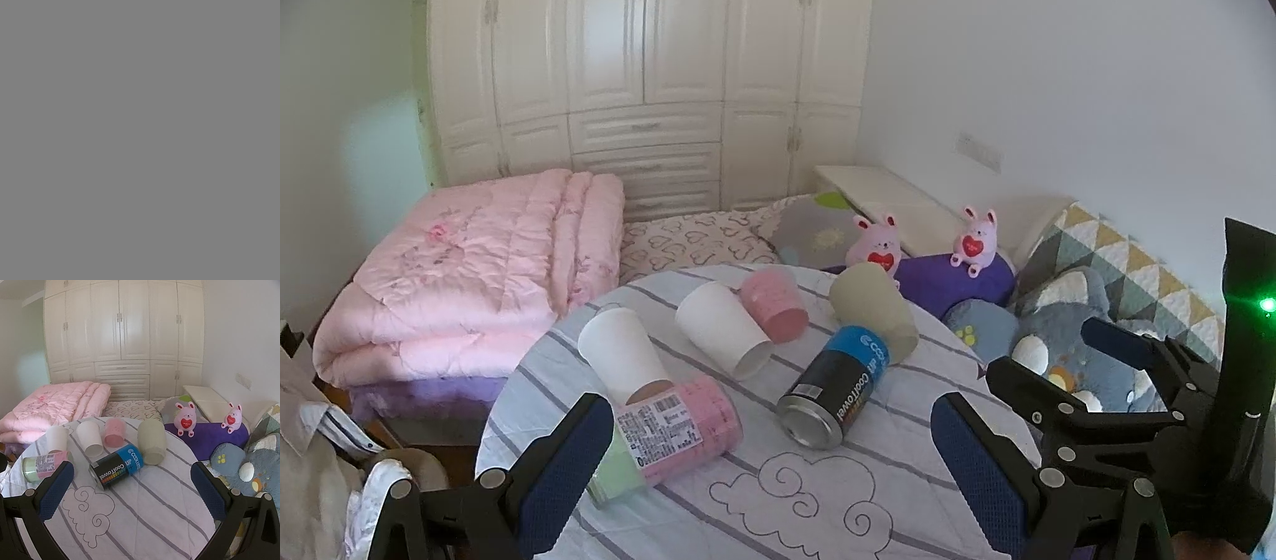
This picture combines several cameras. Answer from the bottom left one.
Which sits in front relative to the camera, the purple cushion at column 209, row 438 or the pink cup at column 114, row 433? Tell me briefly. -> Closer: the pink cup
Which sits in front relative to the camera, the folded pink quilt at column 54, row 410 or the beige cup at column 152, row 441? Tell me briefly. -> Closer: the beige cup
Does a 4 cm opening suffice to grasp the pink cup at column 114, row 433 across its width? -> nope
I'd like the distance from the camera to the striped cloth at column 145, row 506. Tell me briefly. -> Its depth is about 24.3 cm.
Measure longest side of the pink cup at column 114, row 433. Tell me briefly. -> I'd say 9.0 cm.
